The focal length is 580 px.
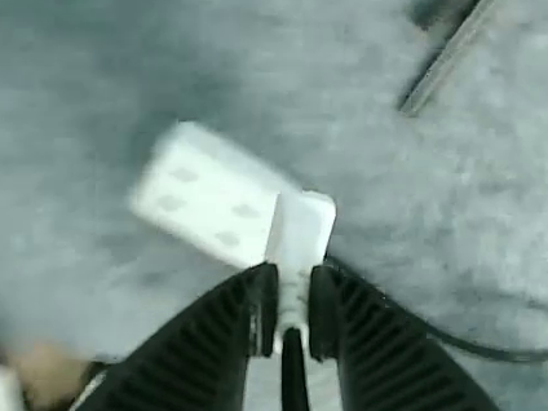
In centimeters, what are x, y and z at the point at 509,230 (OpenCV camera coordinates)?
(8.2, 0.9, 19.6)

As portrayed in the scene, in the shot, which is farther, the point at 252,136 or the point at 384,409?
the point at 252,136

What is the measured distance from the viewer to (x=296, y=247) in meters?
0.132

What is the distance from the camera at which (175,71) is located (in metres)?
0.187

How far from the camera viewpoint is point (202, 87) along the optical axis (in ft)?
0.619

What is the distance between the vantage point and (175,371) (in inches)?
3.79

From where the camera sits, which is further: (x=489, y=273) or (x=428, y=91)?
(x=489, y=273)

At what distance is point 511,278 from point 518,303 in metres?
0.011

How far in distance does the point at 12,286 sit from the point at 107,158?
0.069 m

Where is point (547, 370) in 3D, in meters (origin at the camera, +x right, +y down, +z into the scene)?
(0.104, 0.063, 0.217)

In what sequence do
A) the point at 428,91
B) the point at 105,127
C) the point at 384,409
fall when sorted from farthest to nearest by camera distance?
the point at 105,127 > the point at 428,91 > the point at 384,409

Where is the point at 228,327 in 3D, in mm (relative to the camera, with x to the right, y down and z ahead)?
(-8, 22, 108)

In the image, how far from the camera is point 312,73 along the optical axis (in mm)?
181

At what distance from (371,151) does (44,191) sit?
115 mm

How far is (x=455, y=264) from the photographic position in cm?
20.5

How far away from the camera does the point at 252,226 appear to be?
18.8 centimetres

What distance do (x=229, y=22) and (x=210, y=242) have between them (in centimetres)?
7.0

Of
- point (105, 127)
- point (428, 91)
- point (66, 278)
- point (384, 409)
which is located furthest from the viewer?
point (66, 278)

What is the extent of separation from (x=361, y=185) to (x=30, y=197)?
0.116 meters

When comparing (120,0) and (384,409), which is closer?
(384,409)

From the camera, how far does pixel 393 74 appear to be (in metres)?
0.178

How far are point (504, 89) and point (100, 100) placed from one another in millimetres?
130

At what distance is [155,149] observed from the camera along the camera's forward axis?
0.201 meters
